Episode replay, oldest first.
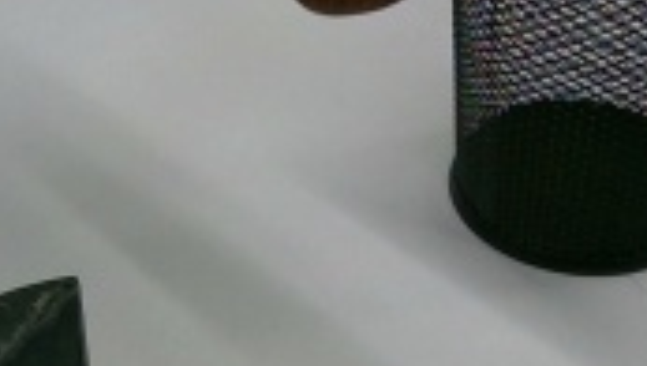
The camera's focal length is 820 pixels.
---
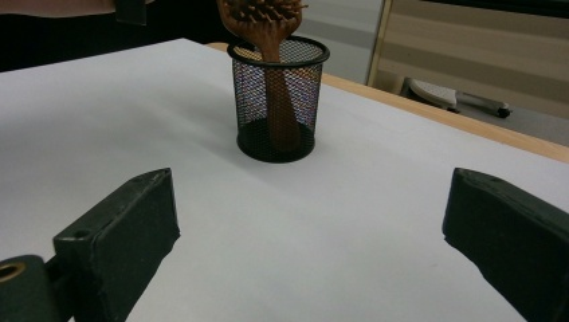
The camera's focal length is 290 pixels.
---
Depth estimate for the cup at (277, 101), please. Roughly 249 millimetres
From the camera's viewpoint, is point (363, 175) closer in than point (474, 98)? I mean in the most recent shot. Yes
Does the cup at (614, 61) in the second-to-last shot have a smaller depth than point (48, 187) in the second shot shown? Yes
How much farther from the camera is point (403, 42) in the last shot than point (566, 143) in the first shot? 1116 millimetres
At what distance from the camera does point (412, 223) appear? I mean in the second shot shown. Roughly 229 millimetres
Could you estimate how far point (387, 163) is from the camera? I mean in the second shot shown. Roughly 294 millimetres
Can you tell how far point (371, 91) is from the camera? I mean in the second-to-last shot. Roughly 321 millimetres
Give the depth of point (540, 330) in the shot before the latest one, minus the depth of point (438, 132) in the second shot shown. -131 millimetres
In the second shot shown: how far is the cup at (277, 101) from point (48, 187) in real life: Roughly 204 millimetres
